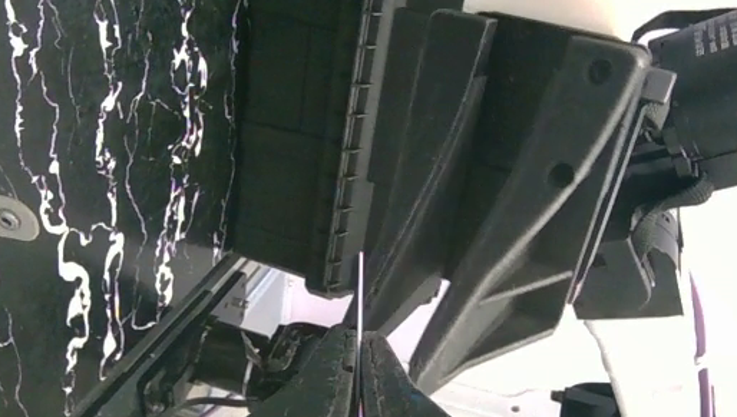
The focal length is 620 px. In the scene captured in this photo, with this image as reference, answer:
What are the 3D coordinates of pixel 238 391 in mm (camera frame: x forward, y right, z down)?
(563, -120, 170)

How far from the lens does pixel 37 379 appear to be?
36.4 cm

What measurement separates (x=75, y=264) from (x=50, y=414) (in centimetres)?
10.2

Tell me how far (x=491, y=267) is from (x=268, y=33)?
1.312 feet

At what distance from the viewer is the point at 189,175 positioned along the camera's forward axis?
0.501m

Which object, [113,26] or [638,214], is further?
[113,26]

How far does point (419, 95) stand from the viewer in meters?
0.213

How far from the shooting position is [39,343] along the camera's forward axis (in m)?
0.358

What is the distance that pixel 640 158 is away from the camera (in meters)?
0.300

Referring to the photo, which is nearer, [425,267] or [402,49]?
[425,267]

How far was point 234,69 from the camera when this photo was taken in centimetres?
53.6

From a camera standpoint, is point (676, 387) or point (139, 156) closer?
point (676, 387)

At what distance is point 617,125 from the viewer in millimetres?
197

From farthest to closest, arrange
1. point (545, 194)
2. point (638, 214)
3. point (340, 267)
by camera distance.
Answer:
point (340, 267), point (638, 214), point (545, 194)

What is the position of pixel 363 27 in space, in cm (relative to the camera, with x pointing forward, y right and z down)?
(48.2, -0.4, -13.6)

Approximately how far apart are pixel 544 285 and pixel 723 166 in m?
0.112

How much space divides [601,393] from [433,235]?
37.2 centimetres

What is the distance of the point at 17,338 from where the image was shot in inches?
13.32

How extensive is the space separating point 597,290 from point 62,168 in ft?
0.960

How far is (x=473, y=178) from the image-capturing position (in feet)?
0.700

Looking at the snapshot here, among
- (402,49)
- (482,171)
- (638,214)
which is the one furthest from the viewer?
(402,49)

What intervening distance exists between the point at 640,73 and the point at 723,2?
20.01 inches

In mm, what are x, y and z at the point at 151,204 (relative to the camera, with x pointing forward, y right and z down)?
(449, -157, -3)
